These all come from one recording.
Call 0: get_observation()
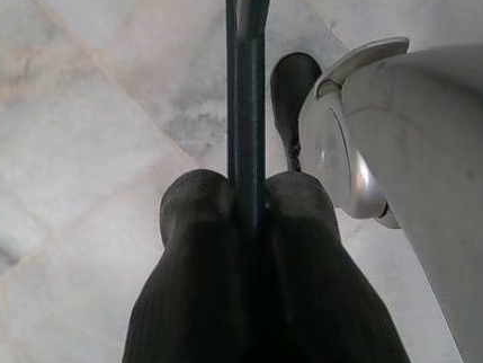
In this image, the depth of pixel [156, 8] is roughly 57.1 cm.
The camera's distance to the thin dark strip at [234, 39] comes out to 8.5 cm.
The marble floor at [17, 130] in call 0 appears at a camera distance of 61.7 cm.
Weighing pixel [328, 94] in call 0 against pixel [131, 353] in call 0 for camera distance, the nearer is pixel [131, 353] in call 0.
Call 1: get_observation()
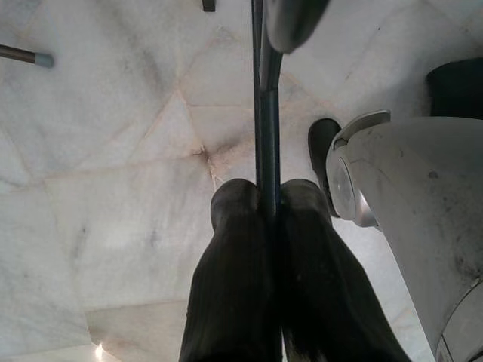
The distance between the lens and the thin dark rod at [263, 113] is 8.1 cm.
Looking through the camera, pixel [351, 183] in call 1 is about 30.9 cm away.
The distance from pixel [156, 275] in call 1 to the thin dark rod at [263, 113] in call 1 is 65.5 cm.
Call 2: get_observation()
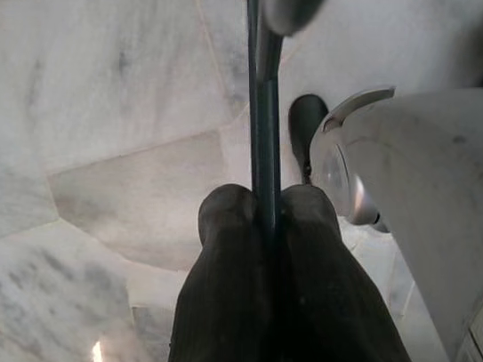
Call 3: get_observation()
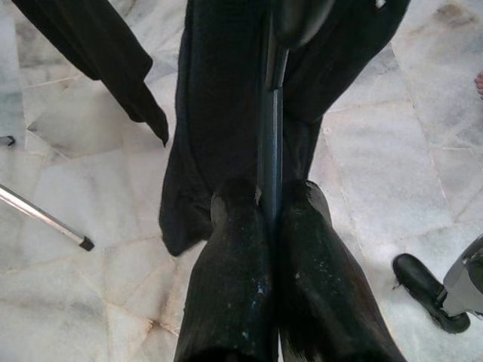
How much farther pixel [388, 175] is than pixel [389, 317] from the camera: 11.1 cm.
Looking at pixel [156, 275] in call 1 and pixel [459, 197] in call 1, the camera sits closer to pixel [459, 197] in call 1.
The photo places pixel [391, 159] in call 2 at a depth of 18.5 cm.
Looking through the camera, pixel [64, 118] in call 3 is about 93.2 cm away.
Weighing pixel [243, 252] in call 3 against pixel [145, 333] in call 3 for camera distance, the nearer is pixel [243, 252] in call 3.
